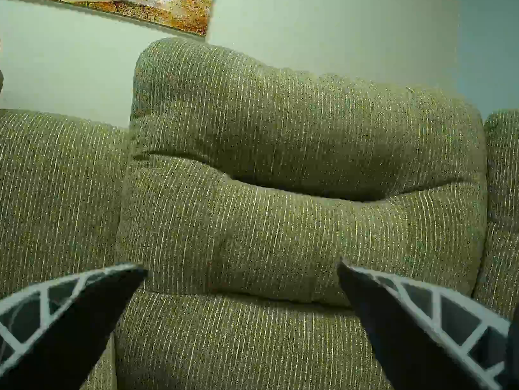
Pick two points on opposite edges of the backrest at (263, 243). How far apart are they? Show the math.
Real size: about 62.7 cm
Opposite edges: (119, 222), (475, 275)
Size in pixels = sqrt((475 - 119)^2 + (275 - 222)^2) = 360 px
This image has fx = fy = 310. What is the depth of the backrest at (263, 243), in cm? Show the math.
Depth = focal length * real size / size in pixels = 310 * 62.7 / 360 = 54.0 cm
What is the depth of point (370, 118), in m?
0.54
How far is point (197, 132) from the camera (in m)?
0.53
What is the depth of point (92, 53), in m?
0.83
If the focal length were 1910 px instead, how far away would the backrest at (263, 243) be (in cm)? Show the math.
Depth = focal length * real size / size in pixels = 1910 * 62.7 / 360 = 332.7 cm
